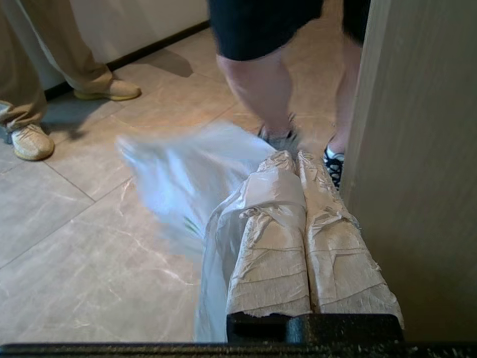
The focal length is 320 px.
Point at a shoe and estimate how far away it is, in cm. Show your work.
Pixel: (34, 145)
Edges: (14, 151), (48, 136)
Size in pixels = √((48 − 14)² + (151 − 136)²) = 37 px
True size ≈ 13.5 cm
Depth = focal length × true size / size in pixels = 320 × 13.5 / 37 = 116.8 cm
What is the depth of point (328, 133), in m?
1.275
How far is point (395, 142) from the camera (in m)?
0.197
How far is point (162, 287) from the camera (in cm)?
82.6
